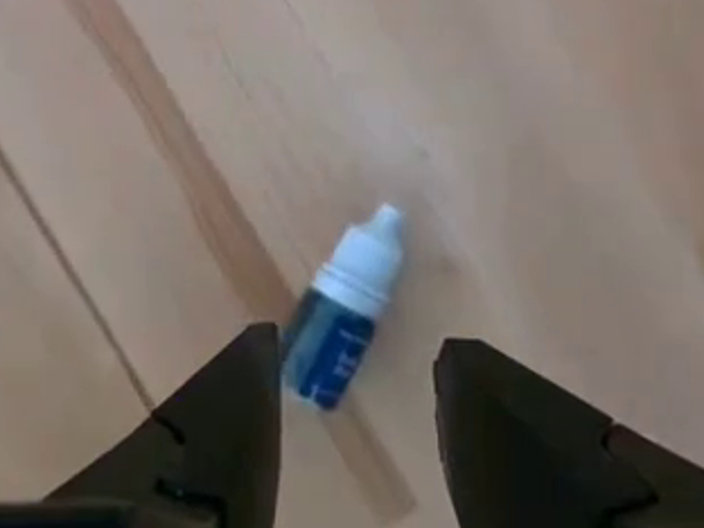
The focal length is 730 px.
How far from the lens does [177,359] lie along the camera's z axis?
0.180m

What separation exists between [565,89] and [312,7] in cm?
6.4

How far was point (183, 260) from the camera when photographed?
178mm

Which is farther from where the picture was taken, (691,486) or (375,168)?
(375,168)

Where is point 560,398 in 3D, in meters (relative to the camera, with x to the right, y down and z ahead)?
(0.023, 0.015, 0.084)

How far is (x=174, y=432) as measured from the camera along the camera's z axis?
0.232 ft

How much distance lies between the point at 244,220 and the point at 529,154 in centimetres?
7.1

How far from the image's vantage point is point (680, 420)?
0.183 metres

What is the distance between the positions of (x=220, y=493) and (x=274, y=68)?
13.4cm

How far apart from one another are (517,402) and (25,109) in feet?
0.481

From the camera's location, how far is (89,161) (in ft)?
0.579

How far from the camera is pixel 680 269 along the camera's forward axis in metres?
0.181

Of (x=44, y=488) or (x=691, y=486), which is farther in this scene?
(x=44, y=488)

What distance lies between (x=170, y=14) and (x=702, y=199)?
0.137m

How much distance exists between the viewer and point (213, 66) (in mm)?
176

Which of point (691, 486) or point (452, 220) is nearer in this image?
point (691, 486)

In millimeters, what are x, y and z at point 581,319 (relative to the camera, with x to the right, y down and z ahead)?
(55, 13, 181)

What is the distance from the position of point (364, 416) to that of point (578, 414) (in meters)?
0.106

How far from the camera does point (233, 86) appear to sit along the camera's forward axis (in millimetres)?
176

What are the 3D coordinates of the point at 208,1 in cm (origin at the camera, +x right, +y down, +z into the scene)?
(-3.5, -6.5, 17.5)

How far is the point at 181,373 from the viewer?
0.591 ft
